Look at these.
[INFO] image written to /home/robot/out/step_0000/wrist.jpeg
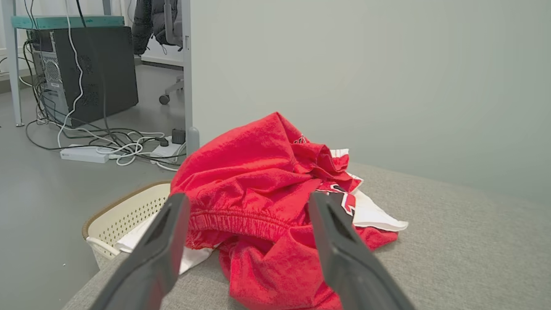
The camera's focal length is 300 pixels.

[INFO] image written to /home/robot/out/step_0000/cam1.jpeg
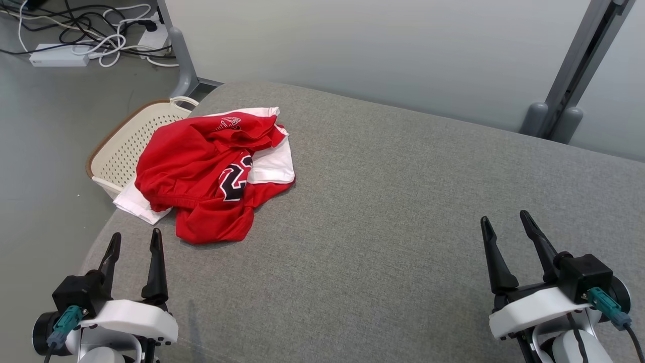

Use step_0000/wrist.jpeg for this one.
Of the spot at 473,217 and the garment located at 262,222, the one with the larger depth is the spot at 473,217.
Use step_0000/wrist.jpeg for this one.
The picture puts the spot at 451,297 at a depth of 25.8 centimeters.
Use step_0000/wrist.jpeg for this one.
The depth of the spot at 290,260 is 21.5 centimeters.
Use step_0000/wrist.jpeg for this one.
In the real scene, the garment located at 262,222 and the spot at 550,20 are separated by 71.7 centimeters, point to point.
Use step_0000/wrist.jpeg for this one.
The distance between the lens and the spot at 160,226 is 8.7 centimeters.
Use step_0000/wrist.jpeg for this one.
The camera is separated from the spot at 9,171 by 111.6 centimeters.
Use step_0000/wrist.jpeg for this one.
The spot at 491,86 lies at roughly 67.1 centimeters from the camera.
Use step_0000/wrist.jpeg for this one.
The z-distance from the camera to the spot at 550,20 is 60.1 centimeters.
